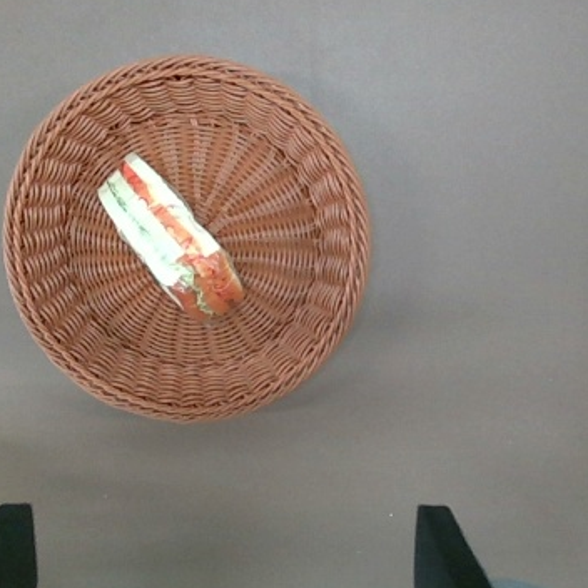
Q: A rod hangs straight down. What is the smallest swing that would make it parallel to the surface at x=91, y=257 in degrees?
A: approx. 86°
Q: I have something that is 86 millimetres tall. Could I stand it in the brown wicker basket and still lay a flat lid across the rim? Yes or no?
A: no
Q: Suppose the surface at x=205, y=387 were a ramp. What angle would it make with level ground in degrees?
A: approx. 55°
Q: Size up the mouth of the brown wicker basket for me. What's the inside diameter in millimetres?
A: approx. 273 millimetres
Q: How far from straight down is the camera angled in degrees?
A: approx. 10°
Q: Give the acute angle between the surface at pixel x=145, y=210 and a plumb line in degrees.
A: approx. 44°
